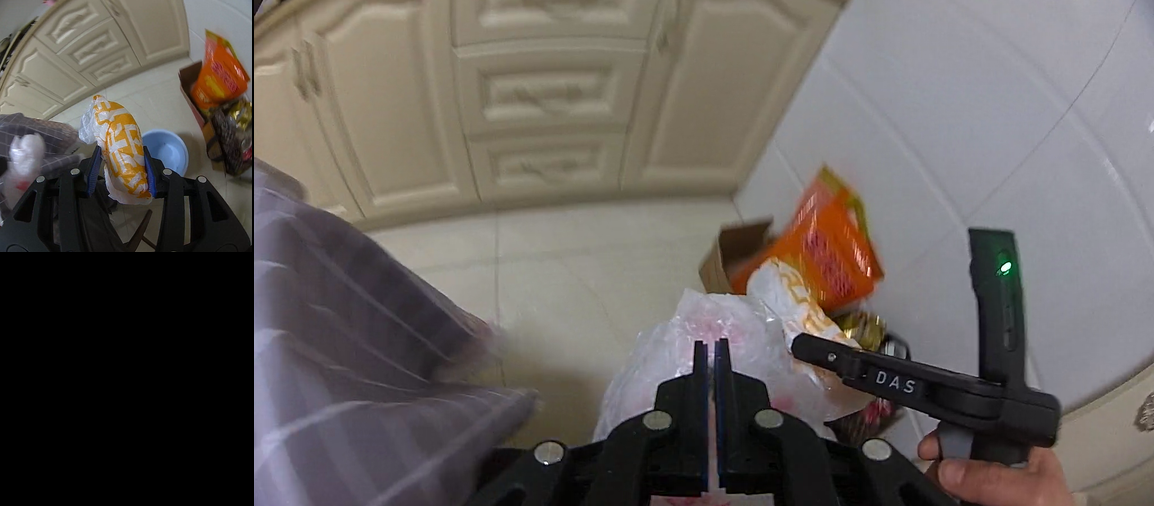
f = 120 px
- Quick one: depth of the spot at pixel column 101, row 61?
a) 13.5 in
b) 56.9 in
c) 27.7 in
d) 6.6 in
- c)
- distance from camera to the light blue bin at column 167, row 153?
a) 24.4 in
b) 16.0 in
- a)
- Work out which of the cardboard box at column 194, row 108 and the orange packet at column 219, row 77 is closer to the camera.
a) the orange packet
b) the cardboard box
- a)
- What distance is the spot at pixel column 204, row 141 from the camera at?
a) 23.6 in
b) 14.7 in
- a)
- Check whether the spot at pixel column 126, row 136 lies at a greater depth than the spot at pixel column 122, row 103.
a) Yes
b) No
- b)
- Need depth of the spot at pixel column 150, row 105 from the camera.
a) 61.5 in
b) 234.1 in
c) 120.0 in
d) 31.5 in
- d)
- Using depth, how far is the spot at pixel column 143, row 75 from the orange packet at column 219, row 77?
a) 24.2 in
b) 45.0 in
- a)
- Roughly how far is the light blue bin at column 167, row 153 from the cardboard box at column 194, row 108 in the actual scene?
a) 5.7 in
b) 3.0 in
c) 11.0 in
- c)
